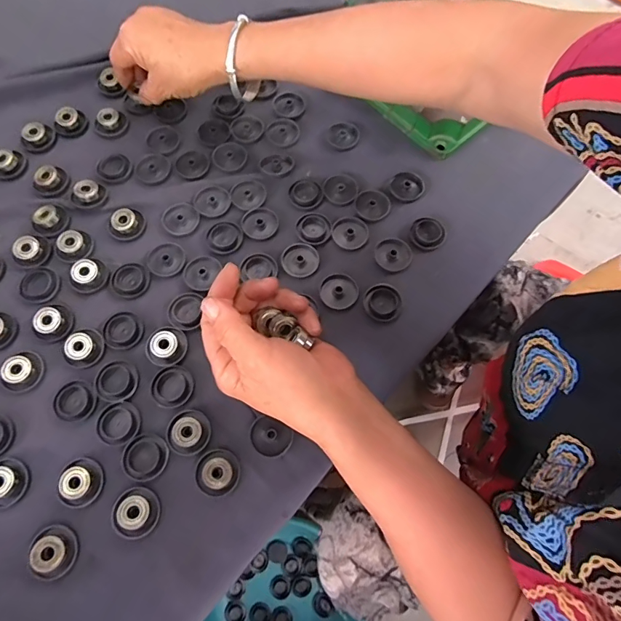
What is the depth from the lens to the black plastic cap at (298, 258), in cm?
38.6
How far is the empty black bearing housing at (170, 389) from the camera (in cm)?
34.2
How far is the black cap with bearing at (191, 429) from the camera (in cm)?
32.6
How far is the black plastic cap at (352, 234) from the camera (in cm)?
39.7
